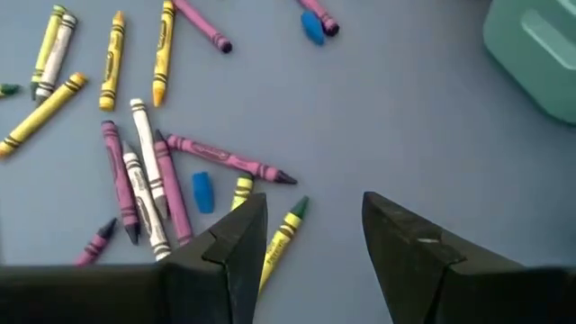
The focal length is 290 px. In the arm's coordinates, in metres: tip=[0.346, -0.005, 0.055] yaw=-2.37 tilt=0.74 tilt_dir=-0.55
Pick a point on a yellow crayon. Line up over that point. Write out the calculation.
Yellow crayon: pixel (281, 236)
Spot straight below the gripper: (329, 230)
Error right in the image ≈ -0.028 m
Error up in the image ≈ -0.003 m
Image right, in the arm's axes = (cos(yaw), sin(yaw)) = (cos(-2.37), sin(-2.37)) = (-0.717, -0.697)
Image up, in the arm's axes = (-sin(yaw), cos(yaw)) = (0.697, -0.717)
Move = error right * image right + error up * image up = -0.028 * (-0.717, -0.697) + (-0.003) * (0.697, -0.717) = (0.018, 0.022) m
New position = tip + move = (0.346, -0.005) + (0.018, 0.022) = (0.364, 0.017) m
Distance to move = sqrt(0.018^2 + 0.022^2) = 0.028 m
Lined up to begin with (within 0.02 m)? 0.028 >= 0.02, so no
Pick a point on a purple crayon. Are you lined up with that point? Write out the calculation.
Purple crayon: pixel (229, 159)
Spot straight below the gripper: (329, 230)
Error right in the image ≈ -0.060 m
Error up in the image ≈ 0.044 m
Image right, in the arm's axes = (cos(yaw), sin(yaw)) = (cos(-2.37), sin(-2.37)) = (-0.717, -0.697)
Image up, in the arm's axes = (-sin(yaw), cos(yaw)) = (0.697, -0.717)
Move = error right * image right + error up * image up = -0.060 * (-0.717, -0.697) + 0.044 * (0.697, -0.717) = (0.074, 0.010) m
New position = tip + move = (0.346, -0.005) + (0.074, 0.010) = (0.420, 0.005) m
Distance to move = sqrt(0.074^2 + 0.010^2) = 0.075 m
Lined up (within 0.02 m)? 0.075 >= 0.02, so no
